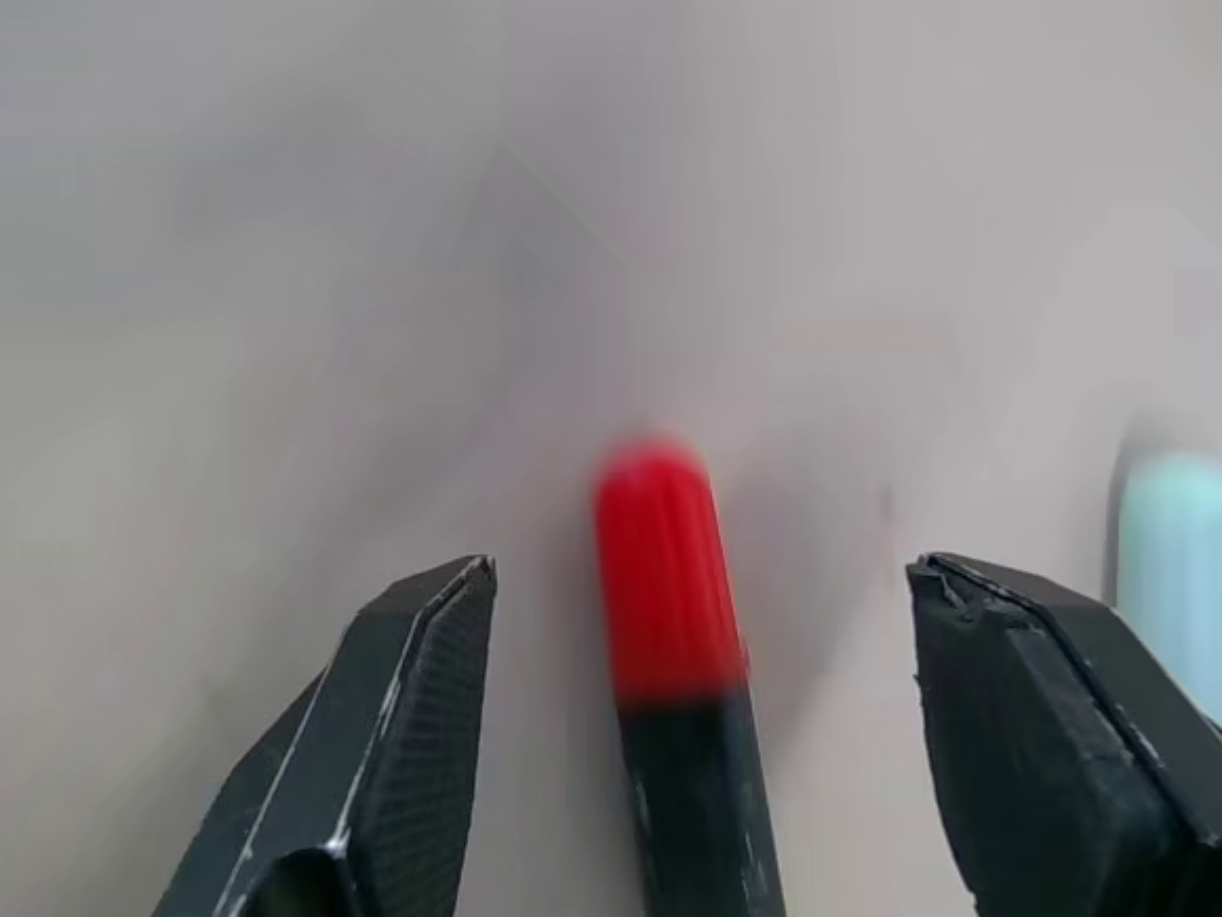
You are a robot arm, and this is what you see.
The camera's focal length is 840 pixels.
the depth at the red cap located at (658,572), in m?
0.113

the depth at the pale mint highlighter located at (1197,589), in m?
0.156

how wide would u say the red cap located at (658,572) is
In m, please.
0.018

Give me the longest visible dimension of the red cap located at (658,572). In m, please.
0.038

